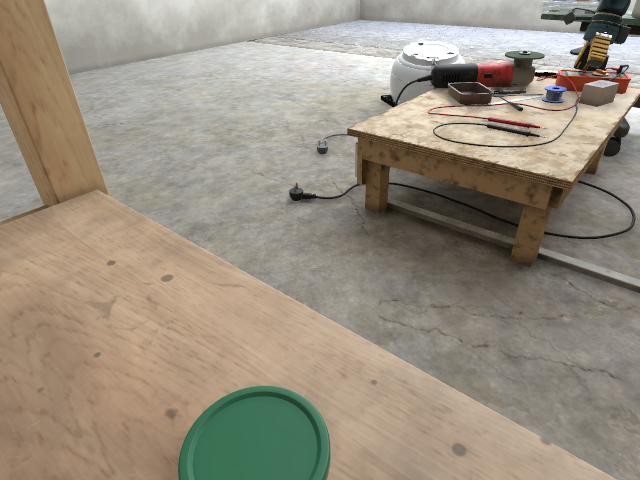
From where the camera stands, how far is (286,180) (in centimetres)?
119.5

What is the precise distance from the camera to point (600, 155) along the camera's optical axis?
1138 mm

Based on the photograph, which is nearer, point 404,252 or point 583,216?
point 404,252

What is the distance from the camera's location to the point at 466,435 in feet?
0.93

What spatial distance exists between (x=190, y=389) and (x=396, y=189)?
89.6 cm

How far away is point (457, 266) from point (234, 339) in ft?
1.94

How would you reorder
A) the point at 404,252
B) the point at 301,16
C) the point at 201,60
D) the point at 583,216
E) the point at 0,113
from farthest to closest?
the point at 301,16 → the point at 201,60 → the point at 0,113 → the point at 583,216 → the point at 404,252

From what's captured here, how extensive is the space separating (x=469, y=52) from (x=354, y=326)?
8.290ft

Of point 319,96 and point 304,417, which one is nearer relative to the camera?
point 304,417

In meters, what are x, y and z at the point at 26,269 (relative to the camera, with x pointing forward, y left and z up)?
(0.456, 0.313, -0.031)

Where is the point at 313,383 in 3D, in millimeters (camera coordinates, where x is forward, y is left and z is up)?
(323, 5, -108)

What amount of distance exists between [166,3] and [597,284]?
9.634 feet

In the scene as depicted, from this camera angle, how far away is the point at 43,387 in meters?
0.33

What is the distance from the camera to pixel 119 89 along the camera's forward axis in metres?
2.13

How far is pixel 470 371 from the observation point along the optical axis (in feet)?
2.07

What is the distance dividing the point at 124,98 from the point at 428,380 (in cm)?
207.7

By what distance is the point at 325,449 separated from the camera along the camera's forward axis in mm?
227

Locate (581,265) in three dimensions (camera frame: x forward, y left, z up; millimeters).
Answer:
(812, -496, -48)

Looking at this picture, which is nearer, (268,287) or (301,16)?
(268,287)

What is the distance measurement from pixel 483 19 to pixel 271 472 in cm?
409.3

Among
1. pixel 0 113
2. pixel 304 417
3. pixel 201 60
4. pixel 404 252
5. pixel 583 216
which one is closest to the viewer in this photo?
pixel 304 417

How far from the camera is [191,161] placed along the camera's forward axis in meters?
1.33

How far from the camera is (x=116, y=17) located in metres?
2.55
